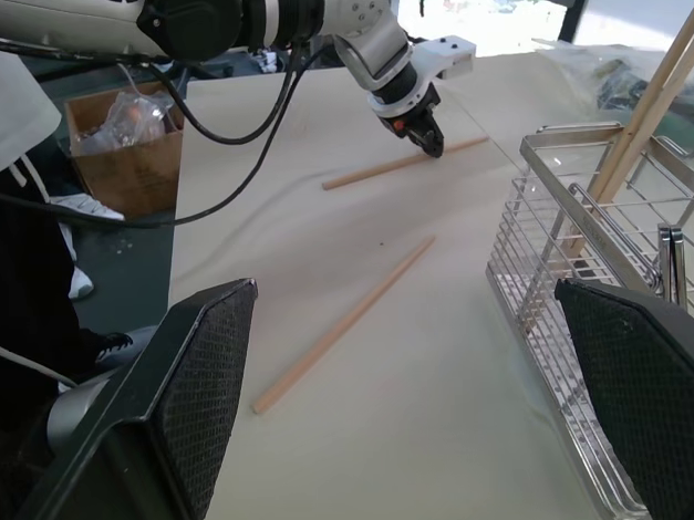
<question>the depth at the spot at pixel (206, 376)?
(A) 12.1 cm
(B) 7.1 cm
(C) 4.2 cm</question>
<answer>B</answer>
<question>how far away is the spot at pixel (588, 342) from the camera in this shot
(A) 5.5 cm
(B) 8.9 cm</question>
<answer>B</answer>
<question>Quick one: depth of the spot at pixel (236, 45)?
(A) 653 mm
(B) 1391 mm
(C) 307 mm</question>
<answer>C</answer>
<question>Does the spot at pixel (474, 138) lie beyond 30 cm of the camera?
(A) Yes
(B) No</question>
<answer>A</answer>
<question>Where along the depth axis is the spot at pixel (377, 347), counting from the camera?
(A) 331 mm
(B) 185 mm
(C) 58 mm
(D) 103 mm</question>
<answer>A</answer>
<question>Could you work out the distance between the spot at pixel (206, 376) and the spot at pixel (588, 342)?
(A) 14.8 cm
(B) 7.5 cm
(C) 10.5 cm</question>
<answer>B</answer>
